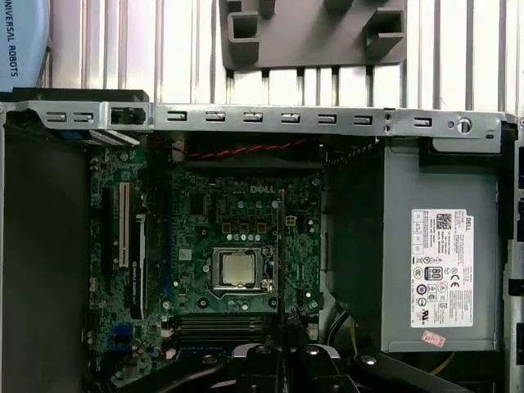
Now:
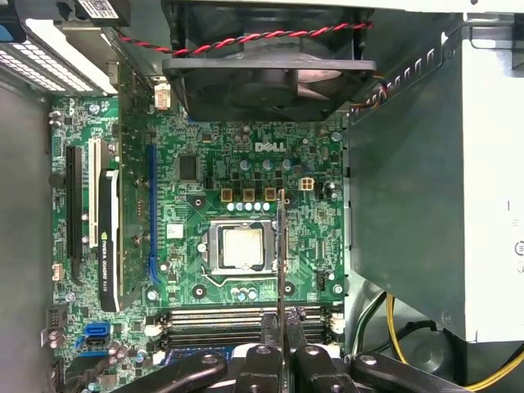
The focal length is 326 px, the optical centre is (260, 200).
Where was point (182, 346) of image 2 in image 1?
[188, 345]
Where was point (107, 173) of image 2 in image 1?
[137, 216]
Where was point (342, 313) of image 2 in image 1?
[317, 323]
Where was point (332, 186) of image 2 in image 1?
[310, 222]
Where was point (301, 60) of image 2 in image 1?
[273, 163]
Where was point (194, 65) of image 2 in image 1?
[202, 166]
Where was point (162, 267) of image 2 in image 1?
[175, 283]
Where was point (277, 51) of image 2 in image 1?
[257, 156]
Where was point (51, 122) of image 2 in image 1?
[91, 167]
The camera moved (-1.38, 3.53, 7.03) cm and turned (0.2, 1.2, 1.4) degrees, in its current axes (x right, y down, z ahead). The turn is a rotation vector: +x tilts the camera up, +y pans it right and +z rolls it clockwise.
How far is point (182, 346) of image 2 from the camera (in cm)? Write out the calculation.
In image 1: (188, 345)
Lens distortion: small
Corrected for the turn = (188, 345) rotated by (-0.2, -1.2, -1.4) degrees = (184, 349)
Shift in y = 349 - 346 = 3 px, too small to triangulate
Depth by eye ~ 26.5 cm
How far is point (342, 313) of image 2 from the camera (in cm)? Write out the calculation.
In image 1: (317, 323)
Lens distortion: small
Corrected for the turn = (317, 323) rotated by (-0.2, -1.2, -1.4) degrees = (313, 323)
Shift in x = 313 - 342 = -29 px
Pixels from centre = 313 - 260 = 53 px
Depth = (focal length * move right - pixels from centre * move ahead) / shift = (326 * (-1.38) - 53 * 7.03) / (-29) = (-449.88 - 372.59) / (-29) = -822.47 / (-29) = 28.4 cm
